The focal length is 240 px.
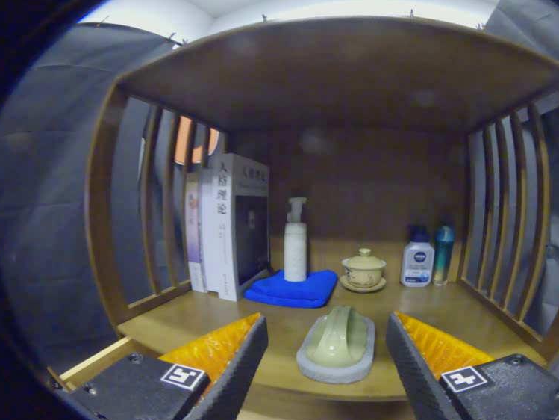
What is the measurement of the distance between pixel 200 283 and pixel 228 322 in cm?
13.4

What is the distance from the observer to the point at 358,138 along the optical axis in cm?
46.7

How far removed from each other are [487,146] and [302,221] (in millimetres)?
405

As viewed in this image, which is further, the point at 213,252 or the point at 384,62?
the point at 213,252

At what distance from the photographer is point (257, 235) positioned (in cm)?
46.9

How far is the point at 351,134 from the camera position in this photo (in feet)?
1.546

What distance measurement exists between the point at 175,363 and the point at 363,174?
0.473 m

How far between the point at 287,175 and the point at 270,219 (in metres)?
0.115

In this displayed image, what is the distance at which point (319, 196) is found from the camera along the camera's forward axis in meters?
0.495

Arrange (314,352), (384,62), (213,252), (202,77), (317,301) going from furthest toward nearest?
(213,252) > (317,301) > (202,77) > (384,62) > (314,352)

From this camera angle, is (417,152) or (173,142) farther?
(417,152)

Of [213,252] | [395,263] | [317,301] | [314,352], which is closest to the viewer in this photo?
[314,352]

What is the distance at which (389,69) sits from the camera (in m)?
0.229

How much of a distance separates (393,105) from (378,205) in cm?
22.8

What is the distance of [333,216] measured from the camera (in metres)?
0.485

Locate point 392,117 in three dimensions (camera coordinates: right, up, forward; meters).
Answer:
(0.196, 0.201, 0.378)

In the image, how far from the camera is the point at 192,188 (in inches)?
16.14

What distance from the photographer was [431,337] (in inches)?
3.41

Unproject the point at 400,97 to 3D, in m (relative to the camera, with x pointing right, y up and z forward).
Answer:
(0.172, 0.204, 0.296)

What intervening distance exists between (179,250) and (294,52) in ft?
1.303

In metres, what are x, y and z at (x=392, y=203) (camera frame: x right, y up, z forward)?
(0.223, 0.017, 0.444)

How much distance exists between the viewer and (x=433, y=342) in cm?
8.1

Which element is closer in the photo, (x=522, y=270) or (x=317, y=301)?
(x=522, y=270)
